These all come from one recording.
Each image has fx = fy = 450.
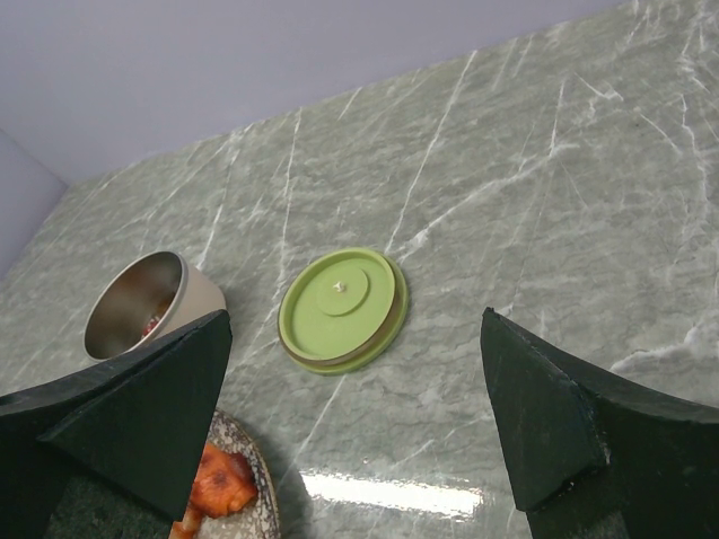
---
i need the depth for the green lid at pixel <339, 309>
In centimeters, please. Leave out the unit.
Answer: 35.6
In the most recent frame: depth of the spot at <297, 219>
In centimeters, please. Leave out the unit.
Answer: 47.1
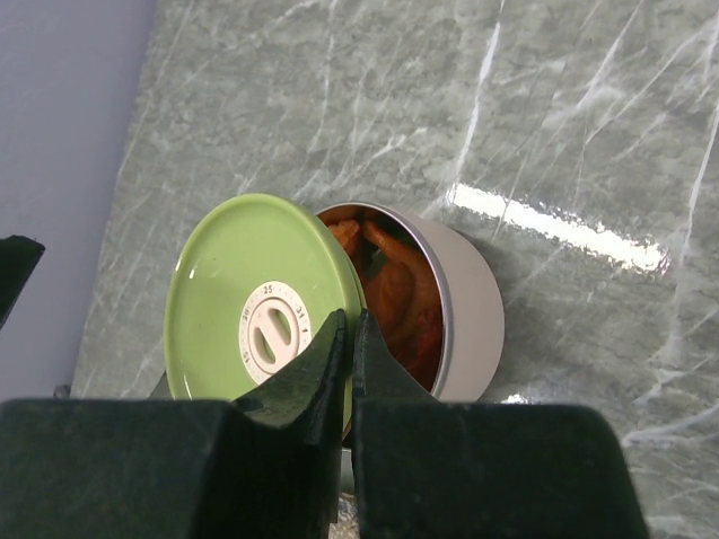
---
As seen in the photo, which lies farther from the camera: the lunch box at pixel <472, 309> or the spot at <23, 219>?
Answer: spot at <23, 219>
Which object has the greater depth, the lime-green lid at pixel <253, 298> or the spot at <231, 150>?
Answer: spot at <231, 150>
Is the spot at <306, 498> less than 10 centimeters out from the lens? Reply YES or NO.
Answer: YES.
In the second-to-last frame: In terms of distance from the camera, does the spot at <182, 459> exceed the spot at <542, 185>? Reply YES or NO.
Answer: NO.
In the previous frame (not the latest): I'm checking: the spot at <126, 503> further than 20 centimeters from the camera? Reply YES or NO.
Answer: NO.
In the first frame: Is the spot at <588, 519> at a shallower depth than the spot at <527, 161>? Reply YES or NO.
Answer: YES.
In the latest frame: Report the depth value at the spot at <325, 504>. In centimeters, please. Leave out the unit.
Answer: 7.3
